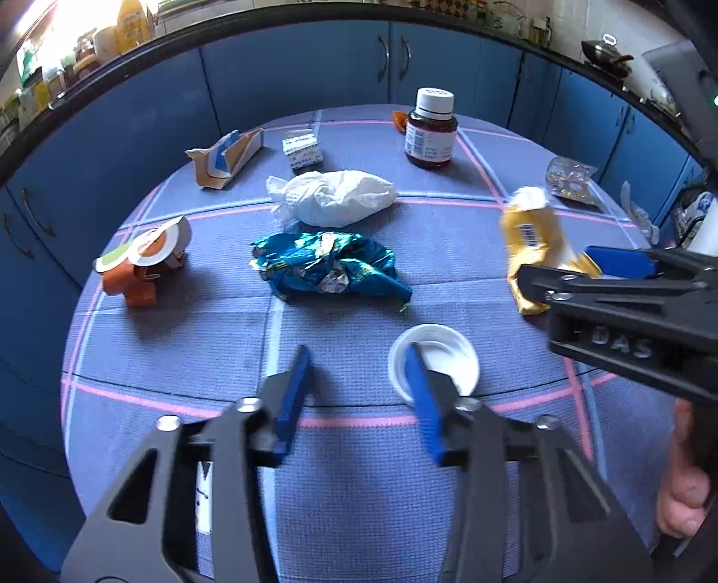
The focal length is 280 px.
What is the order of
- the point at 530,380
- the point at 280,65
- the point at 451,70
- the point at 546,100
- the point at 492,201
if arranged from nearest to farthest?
1. the point at 530,380
2. the point at 492,201
3. the point at 280,65
4. the point at 451,70
5. the point at 546,100

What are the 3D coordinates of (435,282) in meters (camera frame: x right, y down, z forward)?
(0.045, -0.004, 0.156)

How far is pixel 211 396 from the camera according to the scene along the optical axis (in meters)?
0.12

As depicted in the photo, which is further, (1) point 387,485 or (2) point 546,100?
(2) point 546,100

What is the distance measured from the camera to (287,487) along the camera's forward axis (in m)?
0.09

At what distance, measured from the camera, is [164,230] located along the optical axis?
0.13 meters

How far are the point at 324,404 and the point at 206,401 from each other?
6.0 centimetres

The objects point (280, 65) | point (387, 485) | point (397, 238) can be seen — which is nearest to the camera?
point (387, 485)

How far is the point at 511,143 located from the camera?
27.6 centimetres

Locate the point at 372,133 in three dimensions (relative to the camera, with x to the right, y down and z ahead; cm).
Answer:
(1.5, -16.8, 26.7)

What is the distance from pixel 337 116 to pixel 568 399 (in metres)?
0.36

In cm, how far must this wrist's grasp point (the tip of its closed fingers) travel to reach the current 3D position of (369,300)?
3.4

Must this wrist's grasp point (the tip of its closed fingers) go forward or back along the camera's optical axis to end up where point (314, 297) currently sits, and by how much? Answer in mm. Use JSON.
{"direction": "forward", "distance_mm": 19}

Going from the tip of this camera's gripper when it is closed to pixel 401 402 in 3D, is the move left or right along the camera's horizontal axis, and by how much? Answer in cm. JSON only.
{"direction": "right", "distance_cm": 2.0}

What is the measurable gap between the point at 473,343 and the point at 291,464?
0.348 feet

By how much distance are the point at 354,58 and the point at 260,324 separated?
1.728 feet

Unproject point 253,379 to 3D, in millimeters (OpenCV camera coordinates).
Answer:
(-51, 44, 123)

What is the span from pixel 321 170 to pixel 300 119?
14.1cm

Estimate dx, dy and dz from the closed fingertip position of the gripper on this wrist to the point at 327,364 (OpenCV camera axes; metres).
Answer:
(-0.014, 0.001, -0.002)

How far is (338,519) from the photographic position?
86 mm

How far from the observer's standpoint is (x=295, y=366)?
0.11 metres

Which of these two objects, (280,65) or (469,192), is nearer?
(469,192)

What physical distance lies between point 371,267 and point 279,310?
0.06 m

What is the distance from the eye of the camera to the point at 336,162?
231 mm

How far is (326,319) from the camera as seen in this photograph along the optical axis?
0.465 ft

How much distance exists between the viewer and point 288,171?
22.5 centimetres

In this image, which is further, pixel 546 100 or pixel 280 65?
pixel 546 100
